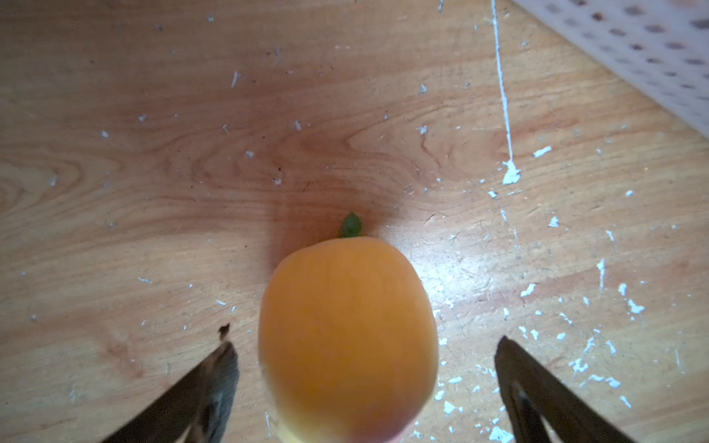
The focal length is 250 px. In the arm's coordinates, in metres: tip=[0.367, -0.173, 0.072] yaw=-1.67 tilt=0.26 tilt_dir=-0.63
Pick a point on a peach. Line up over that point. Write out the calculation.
Peach: pixel (346, 337)
Going straight down, the gripper lands at: (358, 354)
Error right in the picture: about -0.006 m
Error up in the picture: about 0.020 m
Picture right, in the arm's axes = (cos(yaw), sin(yaw)) = (cos(-1.67), sin(-1.67)) = (-0.099, -0.995)
Picture up, in the arm's axes = (-sin(yaw), cos(yaw)) = (0.995, -0.099)
Move = error right * picture right + error up * picture up = -0.006 * (-0.099, -0.995) + 0.020 * (0.995, -0.099) = (0.020, 0.004) m
New position = tip + move = (0.367, -0.173) + (0.020, 0.004) = (0.387, -0.169) m
Length of the move = sqrt(0.020^2 + 0.004^2) = 0.02040 m
Lined up before the move (within 0.02 m)? 0.02040 >= 0.02, so no
